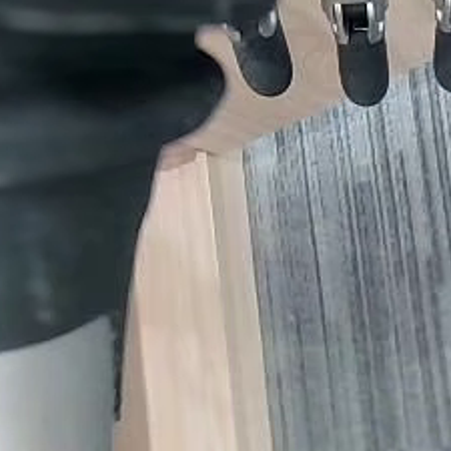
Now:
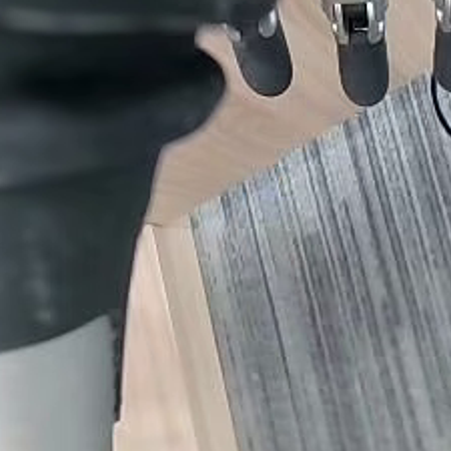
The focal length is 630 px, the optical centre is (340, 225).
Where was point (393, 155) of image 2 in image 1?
out of view
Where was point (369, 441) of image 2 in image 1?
[397, 394]
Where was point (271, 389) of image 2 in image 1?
[304, 332]
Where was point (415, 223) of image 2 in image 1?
out of view
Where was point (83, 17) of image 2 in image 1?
on the gripper
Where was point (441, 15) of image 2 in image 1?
on the gripper
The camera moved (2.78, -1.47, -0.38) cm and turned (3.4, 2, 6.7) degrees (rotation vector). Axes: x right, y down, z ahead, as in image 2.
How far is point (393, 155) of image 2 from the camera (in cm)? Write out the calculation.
In image 1: out of view, so can't triangulate
Depth ≈ 65.6 cm
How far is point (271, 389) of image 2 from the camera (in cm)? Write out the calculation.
In image 1: (304, 332)
Lens distortion: small
Corrected for the turn = (304, 332) rotated by (-3.4, -2, -6.7) degrees = (296, 376)
Parallax in x = 296 - 271 = 25 px
Pixels from centre = 296 - 340 = -44 px
Depth = (focal length * move right - pixels from centre * move ahead) / parallax = (630 * 2.78 - (-44) * (-0.38)) / 25 = (1751.4 - 16.72) / 25 = 1734.68 / 25 = 69.4 cm
